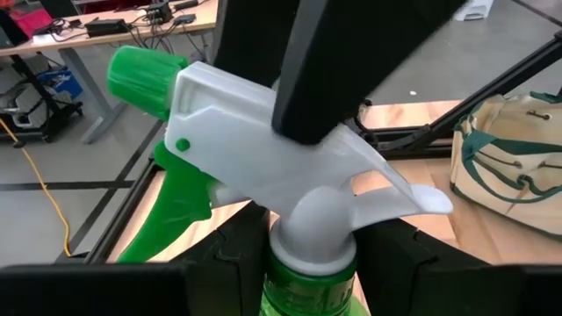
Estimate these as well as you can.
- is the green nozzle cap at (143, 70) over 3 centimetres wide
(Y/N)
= N
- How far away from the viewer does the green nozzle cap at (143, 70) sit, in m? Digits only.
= 0.064
